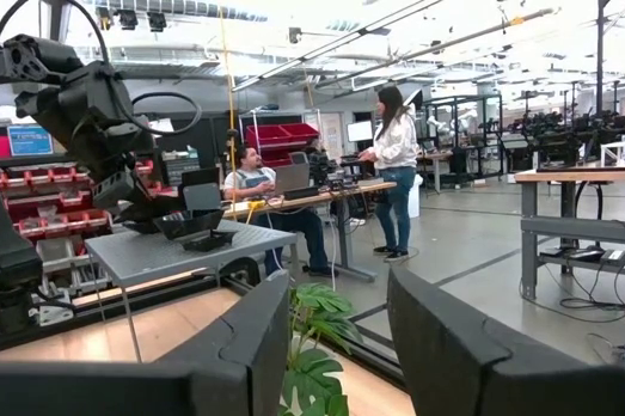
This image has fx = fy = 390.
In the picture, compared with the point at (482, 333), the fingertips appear higher.
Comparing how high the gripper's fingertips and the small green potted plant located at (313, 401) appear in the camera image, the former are higher.
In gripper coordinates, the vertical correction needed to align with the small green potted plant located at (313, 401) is 0.204 metres down.
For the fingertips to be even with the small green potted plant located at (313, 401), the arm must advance 0.156 metres.
